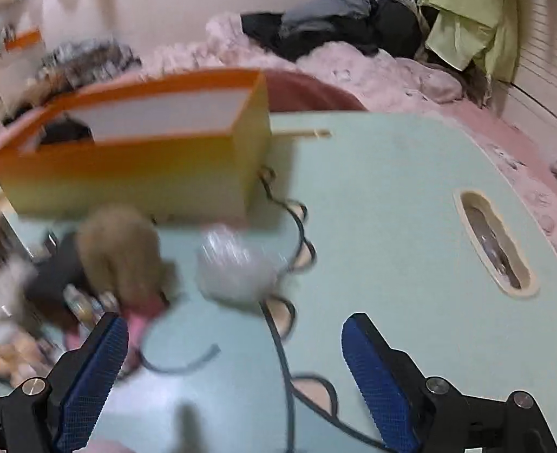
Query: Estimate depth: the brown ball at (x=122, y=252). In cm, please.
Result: 15.2 centimeters
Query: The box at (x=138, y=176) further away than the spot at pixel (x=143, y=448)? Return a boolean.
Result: true
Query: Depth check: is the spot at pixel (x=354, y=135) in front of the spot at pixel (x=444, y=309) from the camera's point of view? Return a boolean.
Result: false
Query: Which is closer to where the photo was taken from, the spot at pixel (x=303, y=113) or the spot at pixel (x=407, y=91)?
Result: the spot at pixel (x=303, y=113)
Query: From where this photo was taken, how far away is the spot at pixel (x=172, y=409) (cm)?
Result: 12.7 centimeters
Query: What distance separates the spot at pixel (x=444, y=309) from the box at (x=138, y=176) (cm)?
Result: 20.0 centimeters
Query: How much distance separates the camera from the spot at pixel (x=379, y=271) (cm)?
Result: 18.4 centimeters
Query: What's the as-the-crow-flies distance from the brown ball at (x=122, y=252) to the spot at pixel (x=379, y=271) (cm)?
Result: 13.9 centimeters
